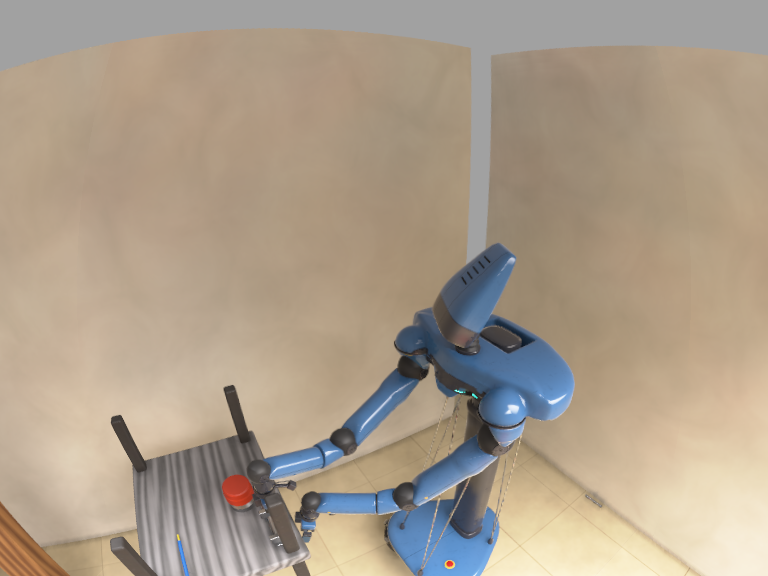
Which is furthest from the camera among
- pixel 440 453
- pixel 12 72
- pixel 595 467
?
pixel 440 453

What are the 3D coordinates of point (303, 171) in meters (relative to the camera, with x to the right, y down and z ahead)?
(-0.355, -0.514, 1.649)

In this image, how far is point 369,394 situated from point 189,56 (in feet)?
6.623

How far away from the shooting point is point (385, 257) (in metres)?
2.031

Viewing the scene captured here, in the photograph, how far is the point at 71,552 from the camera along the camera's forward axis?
1.452 metres

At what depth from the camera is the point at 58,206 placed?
1.141 metres

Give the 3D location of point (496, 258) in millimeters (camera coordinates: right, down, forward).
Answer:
(301, -79, 1016)

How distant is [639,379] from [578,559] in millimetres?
1058

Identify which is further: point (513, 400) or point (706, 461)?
point (706, 461)

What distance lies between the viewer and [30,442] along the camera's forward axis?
4.221 feet

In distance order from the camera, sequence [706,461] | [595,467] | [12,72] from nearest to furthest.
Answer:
[12,72], [706,461], [595,467]

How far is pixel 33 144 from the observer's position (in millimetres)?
1001

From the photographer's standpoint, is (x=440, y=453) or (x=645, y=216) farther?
(x=440, y=453)

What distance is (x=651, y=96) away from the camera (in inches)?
50.40

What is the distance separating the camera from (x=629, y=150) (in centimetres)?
146.4

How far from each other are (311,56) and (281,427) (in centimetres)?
190.1

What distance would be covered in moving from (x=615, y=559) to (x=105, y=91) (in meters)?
3.305

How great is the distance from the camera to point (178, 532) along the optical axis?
1083 millimetres

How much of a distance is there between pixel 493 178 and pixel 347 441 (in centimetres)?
178.0

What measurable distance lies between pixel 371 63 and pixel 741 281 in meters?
1.888

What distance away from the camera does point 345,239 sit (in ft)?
6.153

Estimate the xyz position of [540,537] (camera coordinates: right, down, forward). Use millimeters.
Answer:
(891, 1420, 1787)

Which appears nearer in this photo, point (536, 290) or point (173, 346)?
point (173, 346)
